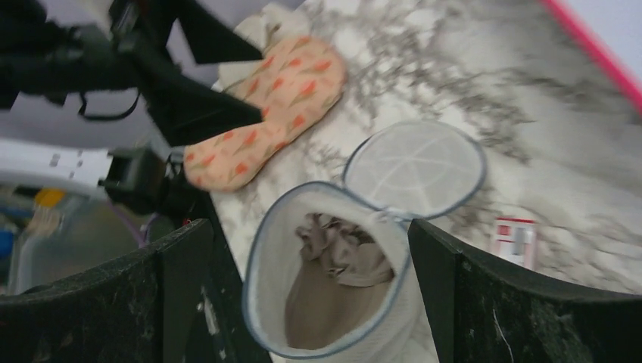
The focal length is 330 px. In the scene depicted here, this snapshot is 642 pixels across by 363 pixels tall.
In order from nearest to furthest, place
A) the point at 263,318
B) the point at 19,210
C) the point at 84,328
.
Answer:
the point at 84,328
the point at 263,318
the point at 19,210

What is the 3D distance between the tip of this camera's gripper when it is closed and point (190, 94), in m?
0.17

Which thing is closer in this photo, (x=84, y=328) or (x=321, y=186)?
(x=84, y=328)

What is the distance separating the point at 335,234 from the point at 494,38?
338mm

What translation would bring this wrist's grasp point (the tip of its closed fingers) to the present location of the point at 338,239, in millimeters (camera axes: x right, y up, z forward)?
(23, -43, 211)

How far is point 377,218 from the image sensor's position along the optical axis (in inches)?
12.40

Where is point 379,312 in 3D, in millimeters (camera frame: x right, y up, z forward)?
(43, -98, 249)

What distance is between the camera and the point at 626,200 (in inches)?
11.97

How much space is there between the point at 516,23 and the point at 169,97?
17.31 inches

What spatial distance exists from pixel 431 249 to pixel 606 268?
280 millimetres

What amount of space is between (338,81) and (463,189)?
256mm

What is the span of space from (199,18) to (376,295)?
31.6 cm

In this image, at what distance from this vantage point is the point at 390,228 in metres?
0.31

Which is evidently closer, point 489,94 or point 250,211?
point 489,94

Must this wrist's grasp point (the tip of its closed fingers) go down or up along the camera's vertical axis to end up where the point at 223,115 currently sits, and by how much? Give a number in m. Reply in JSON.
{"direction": "up", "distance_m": 0.078}

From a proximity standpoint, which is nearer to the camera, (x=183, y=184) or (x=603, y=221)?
(x=603, y=221)

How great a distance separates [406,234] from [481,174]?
12.4cm

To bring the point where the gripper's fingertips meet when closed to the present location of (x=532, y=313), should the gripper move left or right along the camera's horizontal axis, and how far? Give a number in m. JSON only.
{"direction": "right", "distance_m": 0.047}

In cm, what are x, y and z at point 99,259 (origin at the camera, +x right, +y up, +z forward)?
(-44.8, -15.2, 65.0)

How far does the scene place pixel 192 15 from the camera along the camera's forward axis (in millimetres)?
310

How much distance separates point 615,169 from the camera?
12.48 inches

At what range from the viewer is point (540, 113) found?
1.214 ft

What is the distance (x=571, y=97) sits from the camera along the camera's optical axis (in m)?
0.36

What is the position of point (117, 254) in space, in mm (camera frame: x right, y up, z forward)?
(-397, -137, 628)

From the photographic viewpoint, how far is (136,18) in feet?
0.82

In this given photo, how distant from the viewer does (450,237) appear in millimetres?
115

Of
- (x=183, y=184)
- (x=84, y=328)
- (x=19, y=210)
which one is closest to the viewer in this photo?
(x=84, y=328)
